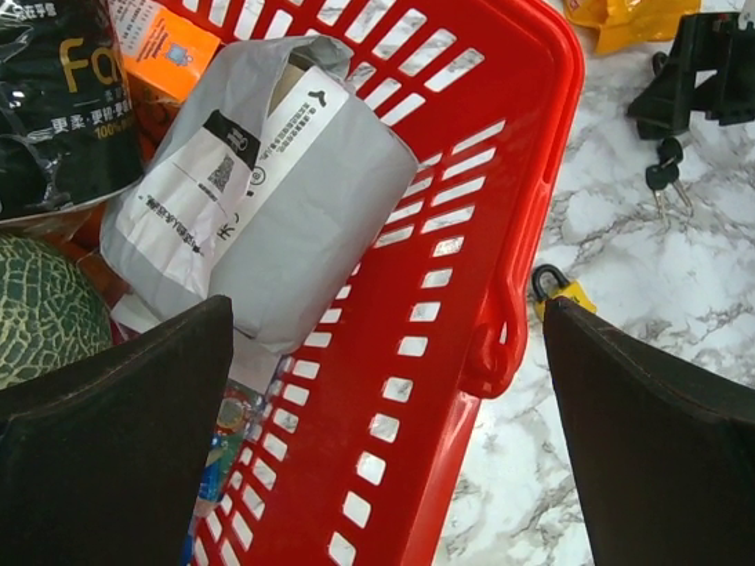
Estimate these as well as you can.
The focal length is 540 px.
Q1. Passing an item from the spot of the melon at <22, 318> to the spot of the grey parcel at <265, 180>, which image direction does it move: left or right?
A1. right

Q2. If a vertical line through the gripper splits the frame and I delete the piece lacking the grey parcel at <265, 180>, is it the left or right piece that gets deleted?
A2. right

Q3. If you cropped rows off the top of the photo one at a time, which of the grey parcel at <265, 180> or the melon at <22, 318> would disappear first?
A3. the grey parcel

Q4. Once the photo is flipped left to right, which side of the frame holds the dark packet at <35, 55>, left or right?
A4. right

